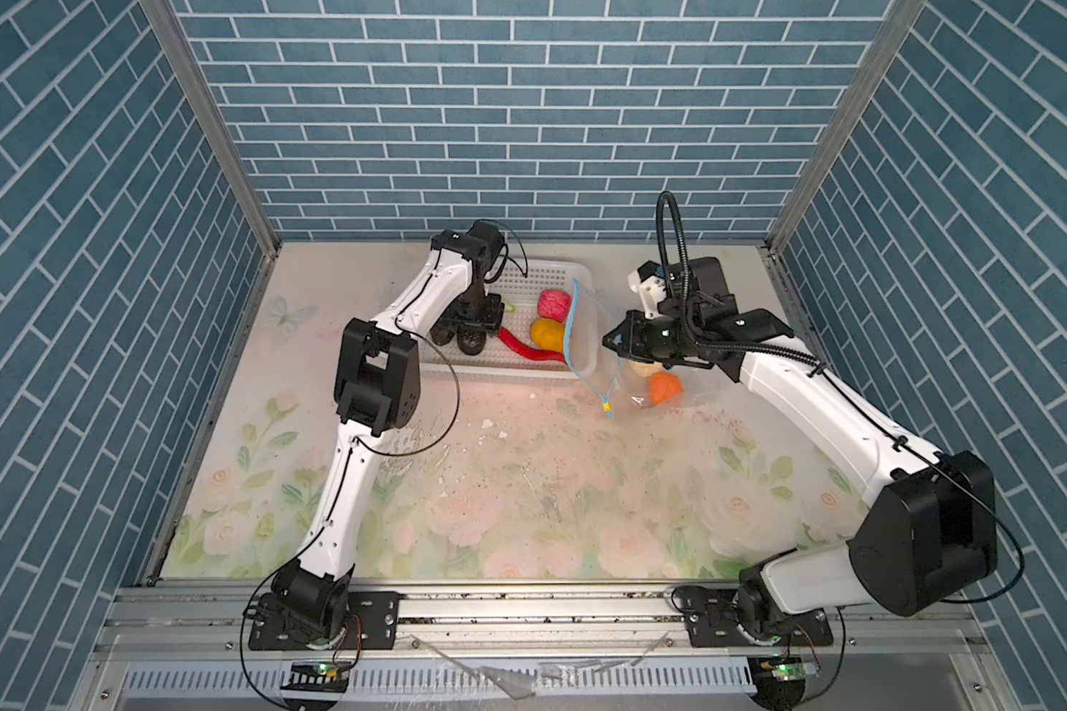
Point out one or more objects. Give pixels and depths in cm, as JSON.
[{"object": "aluminium base rail", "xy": [162, 650], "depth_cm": 73.6}]
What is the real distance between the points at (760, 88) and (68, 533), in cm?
127.4
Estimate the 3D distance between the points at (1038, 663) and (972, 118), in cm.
71.7
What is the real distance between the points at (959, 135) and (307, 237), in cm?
124.0
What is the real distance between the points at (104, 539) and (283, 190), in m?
0.702
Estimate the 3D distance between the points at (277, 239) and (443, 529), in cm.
79.4
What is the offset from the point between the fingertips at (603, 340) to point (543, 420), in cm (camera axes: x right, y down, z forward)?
-8.6, 15.4, 11.6
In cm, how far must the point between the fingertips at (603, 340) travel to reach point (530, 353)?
21.2
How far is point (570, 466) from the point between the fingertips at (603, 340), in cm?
23.4
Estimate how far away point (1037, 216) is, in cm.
65.8
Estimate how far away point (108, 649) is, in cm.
73.3
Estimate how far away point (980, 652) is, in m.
0.737
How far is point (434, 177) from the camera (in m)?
1.129
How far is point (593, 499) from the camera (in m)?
0.865
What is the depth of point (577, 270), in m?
1.053
